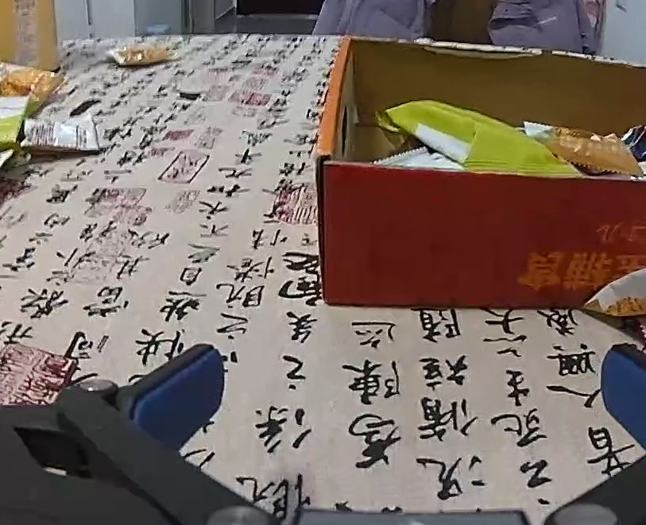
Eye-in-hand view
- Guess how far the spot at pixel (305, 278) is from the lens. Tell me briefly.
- Depth: 286 millimetres.
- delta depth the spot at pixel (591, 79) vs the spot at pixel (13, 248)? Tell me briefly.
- Depth difference is 109 millimetres.
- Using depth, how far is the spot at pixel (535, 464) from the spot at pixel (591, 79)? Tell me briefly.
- About 336 millimetres apart.
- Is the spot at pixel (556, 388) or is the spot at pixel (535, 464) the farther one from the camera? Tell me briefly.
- Looks like the spot at pixel (556, 388).
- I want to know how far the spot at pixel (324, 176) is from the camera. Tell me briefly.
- Roughly 231 millimetres from the viewpoint.
